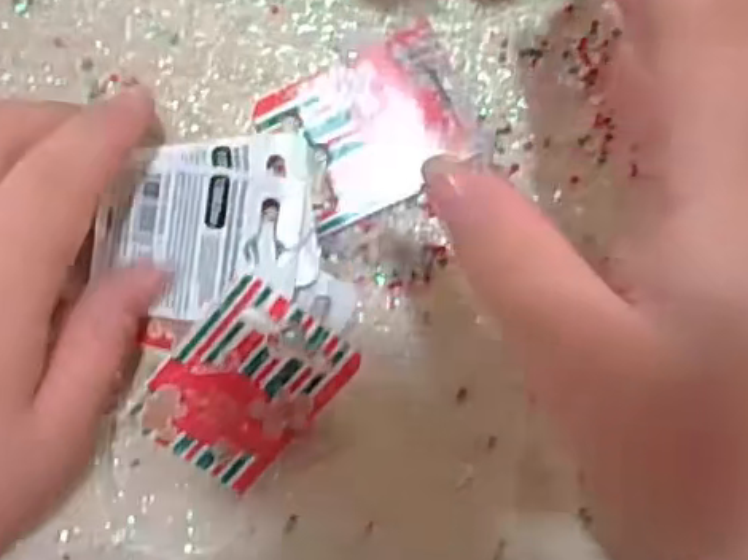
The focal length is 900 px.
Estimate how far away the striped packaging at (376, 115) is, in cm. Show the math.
Edge pixels: (254, 129), (436, 40)
Real span ≈ 6.0 cm
Apparent span = √((436 − 254)² + (129 − 40)²) = 203 px
Distance from the camera = focal length × real span ÷ apparent span = 900 × 6.0 ÷ 203 = 26.6 cm
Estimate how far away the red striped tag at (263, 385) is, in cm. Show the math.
Edge pixels: (307, 311), (179, 456)
Real span ≈ 5.6 cm
Apparent span = √((307 − 179)² + (456 − 311)²) = 193 px
Distance from the camera = focal length × real span ÷ apparent span = 900 × 5.6 ÷ 193 = 26.1 cm
